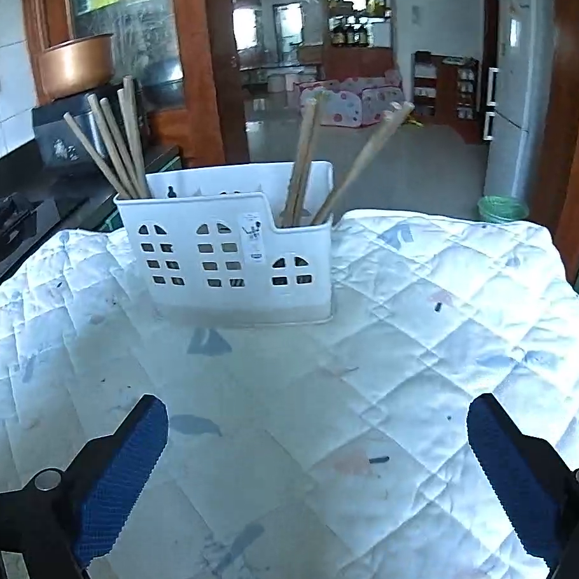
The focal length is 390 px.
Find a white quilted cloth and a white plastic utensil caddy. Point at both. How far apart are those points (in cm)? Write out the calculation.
White quilted cloth: at (317, 520), depth: about 23.1 cm
White plastic utensil caddy: at (214, 252), depth: about 33.9 cm
Difference across the image: about 20.8 cm
Depth difference = 33.9 - 23.1 = 10.8 cm
Total distance = sqrt(difference across the image^2 + depth difference^2) = sqrt(20.8^2 + 10.8^2) = 23.4 cm
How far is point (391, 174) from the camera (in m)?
2.727
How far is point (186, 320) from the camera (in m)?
0.395
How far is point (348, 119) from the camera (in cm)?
368.1
